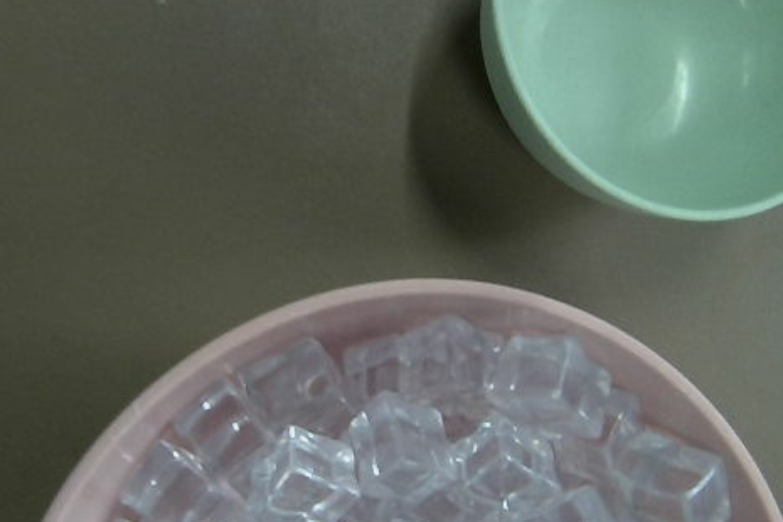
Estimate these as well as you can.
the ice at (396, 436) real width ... 2.6 cm
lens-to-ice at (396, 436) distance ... 22.1 cm
